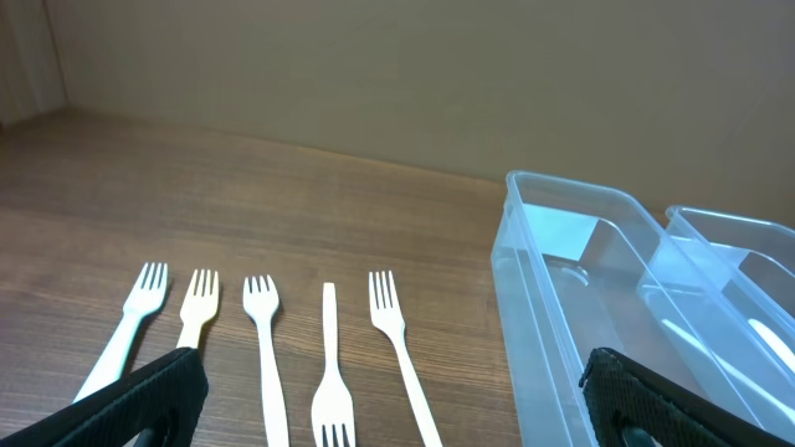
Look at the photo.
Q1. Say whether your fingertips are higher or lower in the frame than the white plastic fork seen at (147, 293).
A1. lower

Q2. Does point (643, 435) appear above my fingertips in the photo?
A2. no

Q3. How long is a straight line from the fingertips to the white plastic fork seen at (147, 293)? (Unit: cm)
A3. 30.0cm

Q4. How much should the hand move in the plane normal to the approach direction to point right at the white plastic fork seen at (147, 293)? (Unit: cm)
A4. left by 20.0cm, down by 11.7cm

